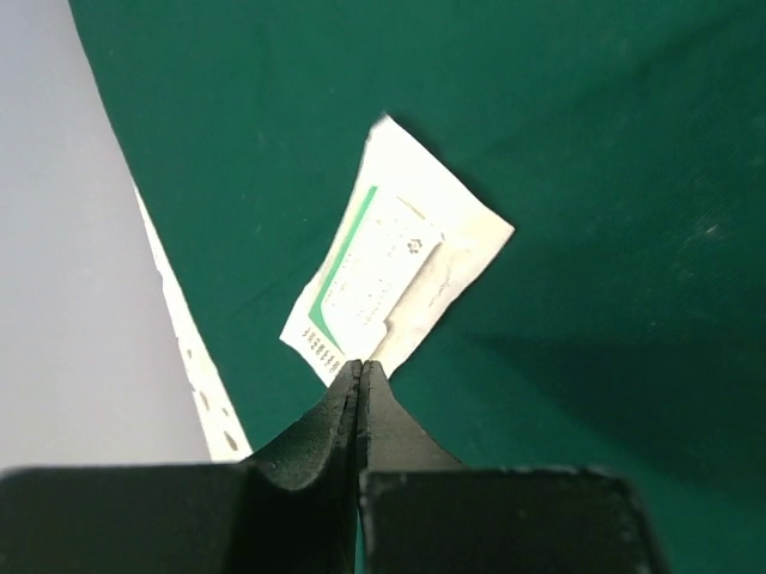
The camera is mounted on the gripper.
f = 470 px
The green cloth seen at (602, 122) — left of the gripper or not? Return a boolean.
False

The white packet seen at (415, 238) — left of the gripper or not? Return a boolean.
False

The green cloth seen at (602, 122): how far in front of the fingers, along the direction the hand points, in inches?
Looking down the gripper's axis, the fingertips are behind the green cloth seen at (602, 122) by 0.8 in.

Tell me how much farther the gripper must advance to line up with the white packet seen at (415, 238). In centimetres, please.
Depth-wise, along the approach, the white packet seen at (415, 238) lies in front of the fingers by 4.0 cm.

